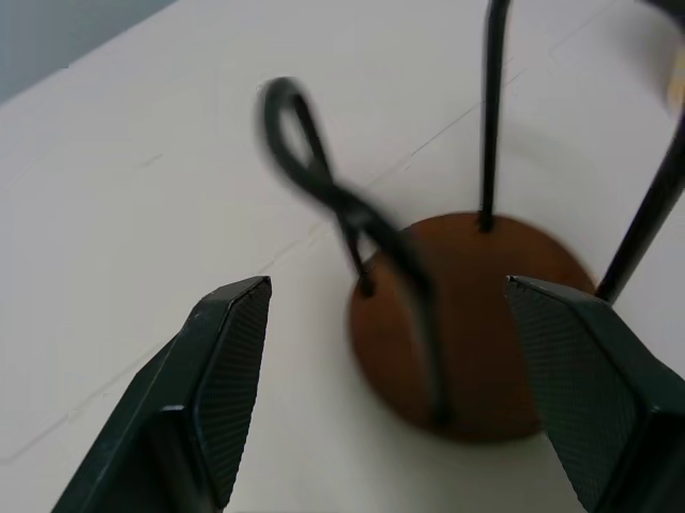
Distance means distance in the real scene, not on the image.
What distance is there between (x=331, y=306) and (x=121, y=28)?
442 mm

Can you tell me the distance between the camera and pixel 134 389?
0.062m

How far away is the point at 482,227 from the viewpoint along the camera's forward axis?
20.6cm

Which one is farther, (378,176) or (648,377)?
(378,176)

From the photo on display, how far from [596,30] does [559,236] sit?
0.167 m

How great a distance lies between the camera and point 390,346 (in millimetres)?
186

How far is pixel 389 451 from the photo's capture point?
167mm

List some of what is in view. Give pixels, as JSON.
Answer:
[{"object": "holder", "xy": [482, 321]}]

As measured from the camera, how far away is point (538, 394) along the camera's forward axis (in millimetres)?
88

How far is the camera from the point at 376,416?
0.582 feet

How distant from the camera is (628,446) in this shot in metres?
0.061

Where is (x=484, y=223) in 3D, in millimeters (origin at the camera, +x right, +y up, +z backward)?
(69, 17, -205)

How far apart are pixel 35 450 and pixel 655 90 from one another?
39.1 centimetres

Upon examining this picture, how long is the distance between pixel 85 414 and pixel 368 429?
157mm

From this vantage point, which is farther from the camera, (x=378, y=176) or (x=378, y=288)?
(x=378, y=176)

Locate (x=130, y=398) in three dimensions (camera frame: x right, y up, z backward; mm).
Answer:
(-31, -21, -61)

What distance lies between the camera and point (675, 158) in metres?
0.082

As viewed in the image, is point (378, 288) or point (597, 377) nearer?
point (597, 377)
